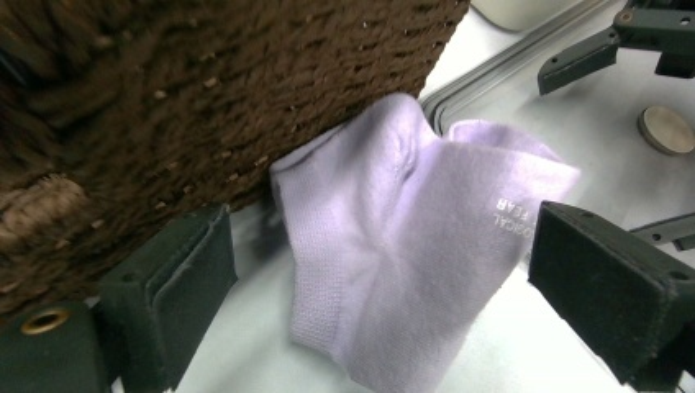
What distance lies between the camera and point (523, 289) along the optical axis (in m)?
0.162

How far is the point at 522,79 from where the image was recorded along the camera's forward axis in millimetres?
222

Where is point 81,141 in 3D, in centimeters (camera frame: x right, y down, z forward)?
(-4.8, -1.0, 6.4)

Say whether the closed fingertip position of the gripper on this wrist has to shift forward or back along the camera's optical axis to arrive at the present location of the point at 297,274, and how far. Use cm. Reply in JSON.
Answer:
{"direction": "forward", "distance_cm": 2.0}

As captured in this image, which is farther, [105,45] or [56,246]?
[56,246]

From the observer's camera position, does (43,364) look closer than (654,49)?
Yes

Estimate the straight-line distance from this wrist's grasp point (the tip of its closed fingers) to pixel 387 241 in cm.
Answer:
1.7

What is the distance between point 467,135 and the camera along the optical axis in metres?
0.135

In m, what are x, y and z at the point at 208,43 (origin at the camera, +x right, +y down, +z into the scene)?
(-0.027, -0.030, 0.068)

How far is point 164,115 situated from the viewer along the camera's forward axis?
2.99 inches

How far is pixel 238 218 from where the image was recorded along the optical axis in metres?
0.150

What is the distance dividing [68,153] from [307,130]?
0.278 feet

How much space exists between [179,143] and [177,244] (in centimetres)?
3.0

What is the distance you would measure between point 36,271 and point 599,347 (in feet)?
0.457

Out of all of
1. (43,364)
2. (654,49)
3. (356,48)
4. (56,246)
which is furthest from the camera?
(654,49)

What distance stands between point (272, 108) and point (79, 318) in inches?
3.16

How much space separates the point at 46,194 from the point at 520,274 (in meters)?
0.175

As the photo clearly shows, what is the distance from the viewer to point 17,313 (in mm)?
105

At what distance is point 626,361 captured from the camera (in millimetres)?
65

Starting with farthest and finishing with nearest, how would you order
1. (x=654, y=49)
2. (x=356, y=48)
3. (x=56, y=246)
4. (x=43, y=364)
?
(x=654, y=49), (x=356, y=48), (x=56, y=246), (x=43, y=364)

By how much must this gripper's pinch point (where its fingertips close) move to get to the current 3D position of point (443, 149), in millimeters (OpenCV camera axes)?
(21, -23, 1)

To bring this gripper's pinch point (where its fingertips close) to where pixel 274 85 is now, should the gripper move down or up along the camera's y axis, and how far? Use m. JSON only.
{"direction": "up", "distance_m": 0.039}

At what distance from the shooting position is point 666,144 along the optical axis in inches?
8.46

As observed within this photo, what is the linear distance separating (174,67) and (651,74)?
31.4 centimetres

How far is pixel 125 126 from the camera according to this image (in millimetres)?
69

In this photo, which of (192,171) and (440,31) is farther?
(440,31)

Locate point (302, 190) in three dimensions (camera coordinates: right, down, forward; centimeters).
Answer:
(-1.8, -0.2, 14.0)
